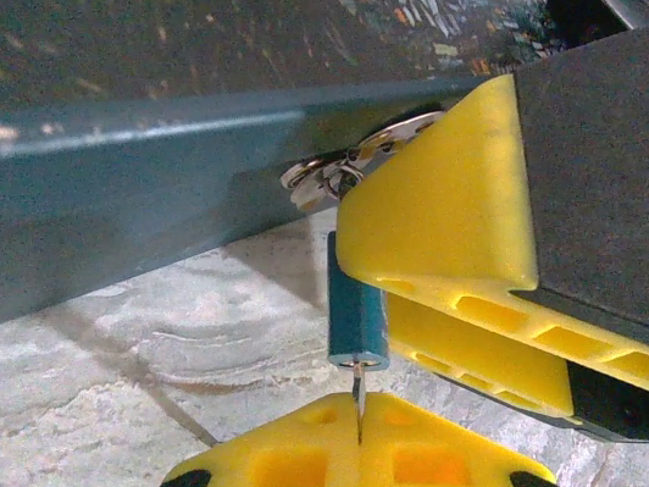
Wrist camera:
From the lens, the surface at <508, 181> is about 6 centimeters away.
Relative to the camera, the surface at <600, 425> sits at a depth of 11 centimeters.
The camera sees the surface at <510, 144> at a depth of 7 centimeters.
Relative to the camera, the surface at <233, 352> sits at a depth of 12 centimeters.
